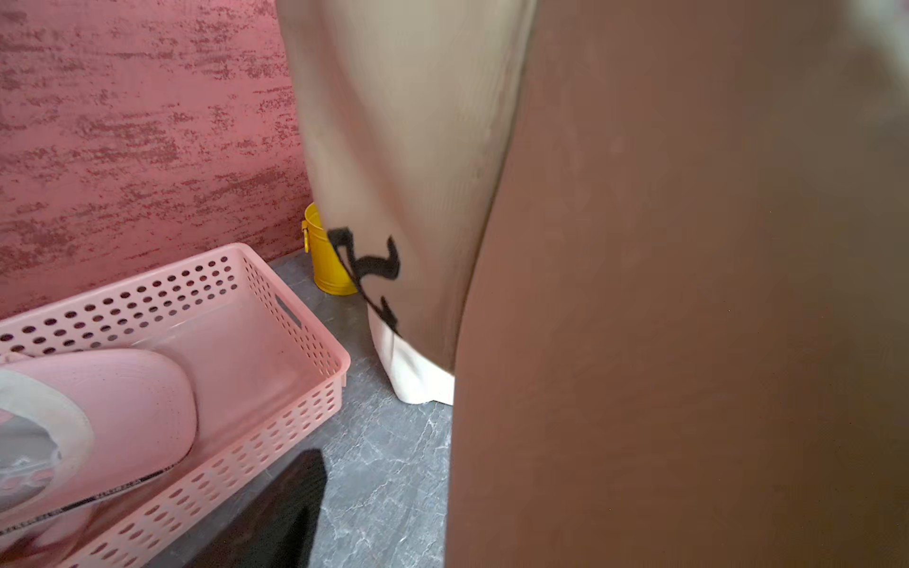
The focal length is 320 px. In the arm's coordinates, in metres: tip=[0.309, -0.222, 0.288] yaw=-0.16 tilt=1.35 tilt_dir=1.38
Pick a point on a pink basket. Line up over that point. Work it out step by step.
Pink basket: pixel (275, 315)
Spot straight below the gripper: below the image
Offset right in the image ≈ -0.202 m
Offset up in the image ≈ 0.264 m
Image right, in the arm's axes = (cos(yaw), sin(yaw)) = (cos(-0.16), sin(-0.16)) = (0.987, -0.159)
Image up, in the arm's axes = (-sin(yaw), cos(yaw)) = (0.159, 0.987)
Move = offset right × image right + offset up × image up = -0.202 × (0.987, -0.159) + 0.264 × (0.159, 0.987) = (-0.157, 0.293) m
New position = tip + move = (0.309, -0.222) + (-0.157, 0.293) = (0.152, 0.071) m
Length of the move = √((-0.157)² + 0.293²) = 0.332 m
Lined up to begin with (within 0.02 m)? 0.332 ≥ 0.02, so no
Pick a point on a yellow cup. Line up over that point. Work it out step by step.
Yellow cup: pixel (322, 256)
Spot straight below the gripper: below the image
Offset right in the image ≈ -0.159 m
Offset up in the image ≈ 0.343 m
Image right, in the arm's axes = (cos(yaw), sin(yaw)) = (cos(-0.16), sin(-0.16)) = (0.987, -0.159)
Image up, in the arm's axes = (-sin(yaw), cos(yaw)) = (0.159, 0.987)
Move = offset right × image right + offset up × image up = -0.159 × (0.987, -0.159) + 0.343 × (0.159, 0.987) = (-0.102, 0.364) m
New position = tip + move = (0.309, -0.222) + (-0.102, 0.364) = (0.207, 0.142) m
Length of the move = √((-0.102)² + 0.364²) = 0.378 m
Lined up to begin with (within 0.02 m)? 0.378 ≥ 0.02, so no
